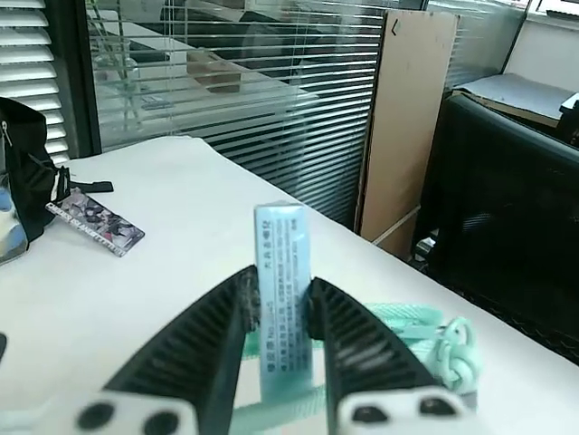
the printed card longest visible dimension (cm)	9.2
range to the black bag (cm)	41.2
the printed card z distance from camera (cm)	47.0
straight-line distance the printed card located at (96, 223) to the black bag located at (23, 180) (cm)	8.6
